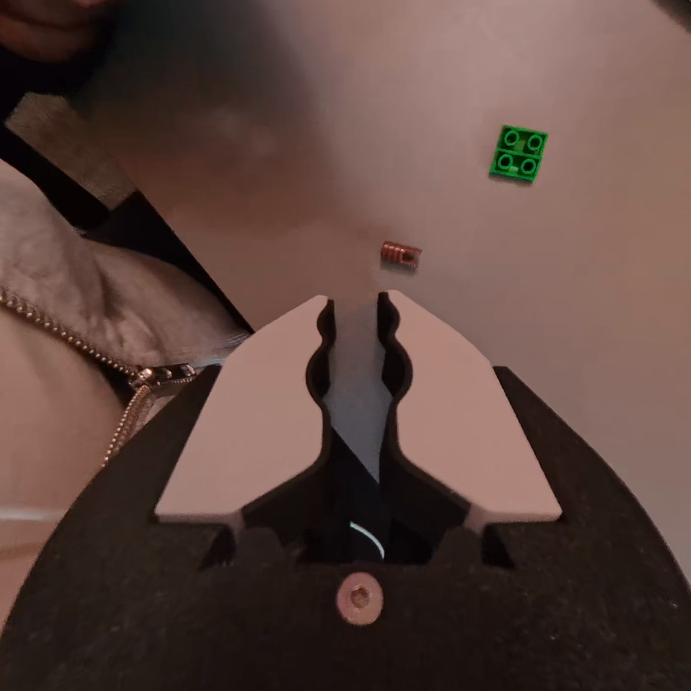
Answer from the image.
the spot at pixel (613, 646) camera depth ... 1.8 in
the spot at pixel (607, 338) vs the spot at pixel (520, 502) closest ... the spot at pixel (520, 502)
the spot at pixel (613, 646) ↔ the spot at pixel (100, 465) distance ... 5.4 in
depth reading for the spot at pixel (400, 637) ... 1.9 in
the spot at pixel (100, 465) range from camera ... 5.1 in
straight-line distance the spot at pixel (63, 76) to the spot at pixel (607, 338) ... 9.1 in
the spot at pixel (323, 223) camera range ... 5.9 in
